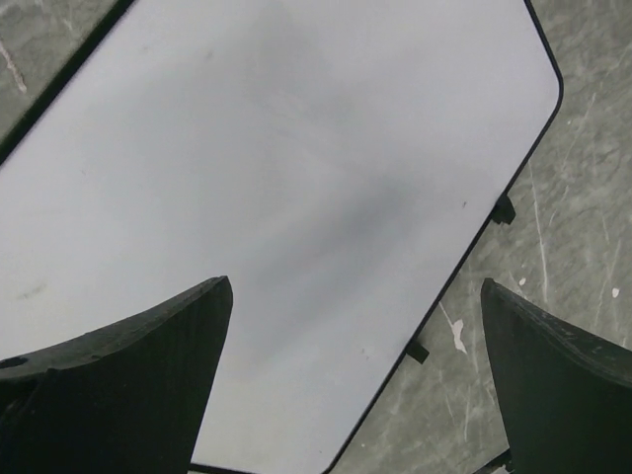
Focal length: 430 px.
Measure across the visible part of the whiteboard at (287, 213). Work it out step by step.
Physical size ≈ 28.6 cm
Opposite edges: (73, 78), (431, 305)
Apparent size = sqrt((431 - 73)^2 + (305 - 78)^2) = 424 px
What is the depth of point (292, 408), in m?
0.309
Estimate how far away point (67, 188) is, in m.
0.191
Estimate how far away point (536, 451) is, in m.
0.098
